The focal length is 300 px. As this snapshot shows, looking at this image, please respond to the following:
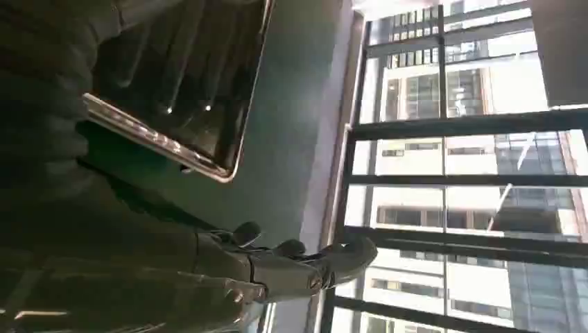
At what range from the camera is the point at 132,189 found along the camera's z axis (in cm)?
32.8

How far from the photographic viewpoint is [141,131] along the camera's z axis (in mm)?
241

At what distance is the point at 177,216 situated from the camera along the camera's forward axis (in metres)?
0.382

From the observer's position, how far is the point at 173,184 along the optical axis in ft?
1.193

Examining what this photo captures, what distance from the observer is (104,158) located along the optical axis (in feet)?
0.951

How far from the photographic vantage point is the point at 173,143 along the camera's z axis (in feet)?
0.915

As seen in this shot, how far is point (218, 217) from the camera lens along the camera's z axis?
0.432 m

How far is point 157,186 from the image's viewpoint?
343 millimetres
